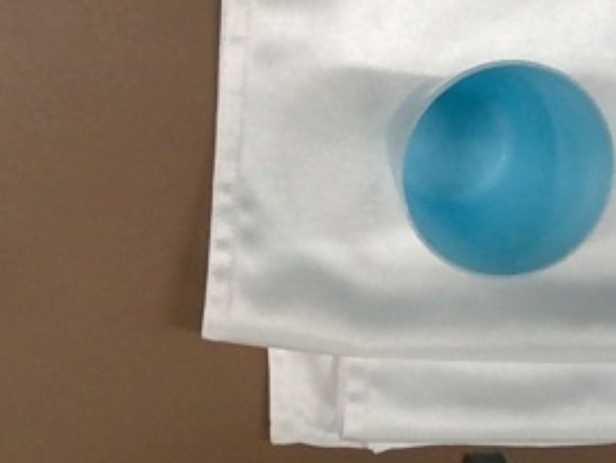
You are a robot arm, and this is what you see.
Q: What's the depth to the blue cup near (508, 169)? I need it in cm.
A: 37.7 cm
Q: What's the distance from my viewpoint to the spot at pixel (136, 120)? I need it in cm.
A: 37.0 cm
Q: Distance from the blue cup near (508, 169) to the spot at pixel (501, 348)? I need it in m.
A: 0.081 m
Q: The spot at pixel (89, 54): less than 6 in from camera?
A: No
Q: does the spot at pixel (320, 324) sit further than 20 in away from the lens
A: No
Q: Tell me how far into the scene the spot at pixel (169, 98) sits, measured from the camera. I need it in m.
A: 0.369 m
